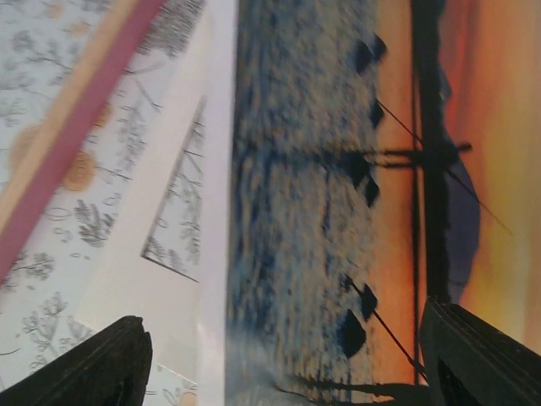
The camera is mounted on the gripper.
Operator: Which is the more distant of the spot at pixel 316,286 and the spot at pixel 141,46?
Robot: The spot at pixel 141,46.
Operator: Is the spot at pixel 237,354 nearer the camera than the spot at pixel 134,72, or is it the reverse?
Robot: The spot at pixel 237,354.
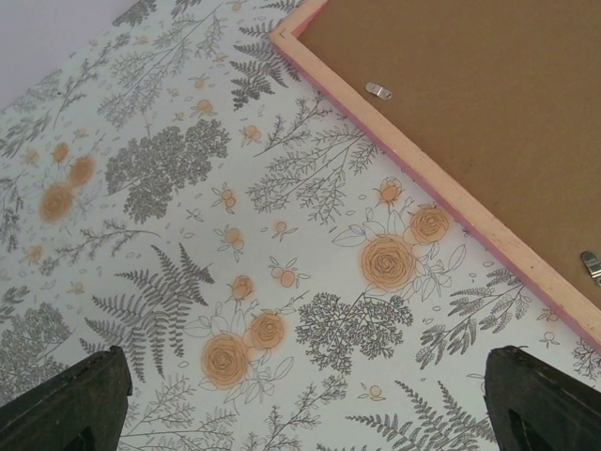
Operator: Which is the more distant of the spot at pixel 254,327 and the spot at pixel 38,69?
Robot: The spot at pixel 38,69.
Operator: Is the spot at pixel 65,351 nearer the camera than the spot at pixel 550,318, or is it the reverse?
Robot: The spot at pixel 550,318.
